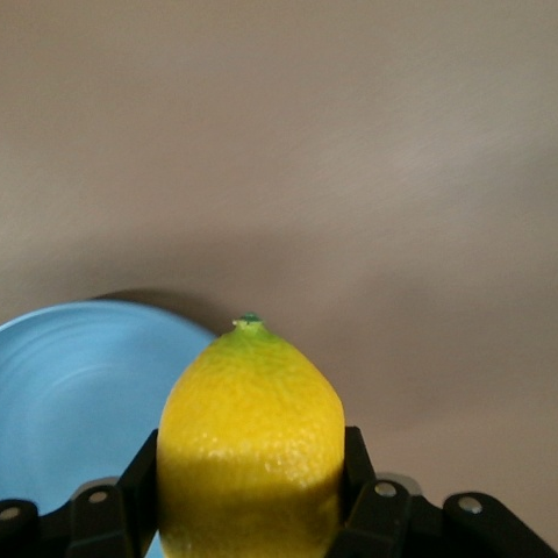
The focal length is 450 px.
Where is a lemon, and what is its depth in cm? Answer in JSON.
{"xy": [250, 446], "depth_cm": 11.8}
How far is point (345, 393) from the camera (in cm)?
26.1
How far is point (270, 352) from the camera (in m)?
0.14
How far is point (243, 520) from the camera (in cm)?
11.4
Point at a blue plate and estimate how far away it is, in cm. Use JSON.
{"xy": [48, 406], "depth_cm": 25.2}
